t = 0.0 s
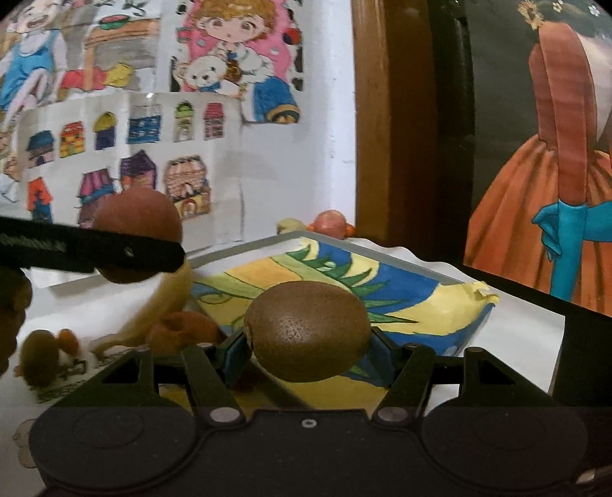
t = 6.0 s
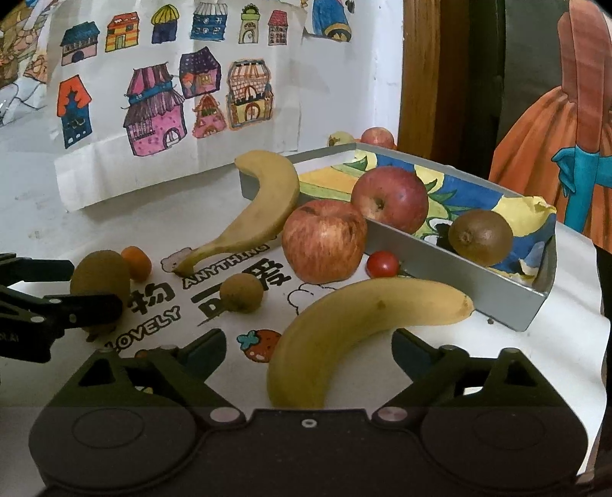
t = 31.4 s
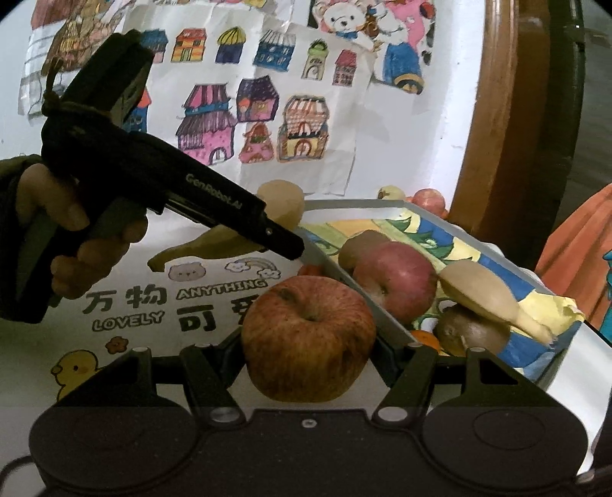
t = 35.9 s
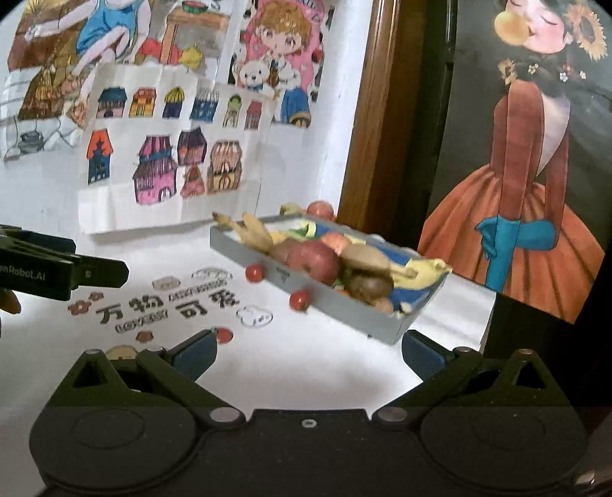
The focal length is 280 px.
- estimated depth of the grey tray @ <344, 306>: 13 inches
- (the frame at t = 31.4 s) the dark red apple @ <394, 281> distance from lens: 8 inches
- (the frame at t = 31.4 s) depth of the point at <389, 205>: 18 inches
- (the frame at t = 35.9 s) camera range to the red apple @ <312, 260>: 14 inches
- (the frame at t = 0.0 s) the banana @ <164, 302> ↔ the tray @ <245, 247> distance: 9 inches
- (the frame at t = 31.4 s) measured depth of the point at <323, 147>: 16 inches
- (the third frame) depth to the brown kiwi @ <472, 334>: 7 inches
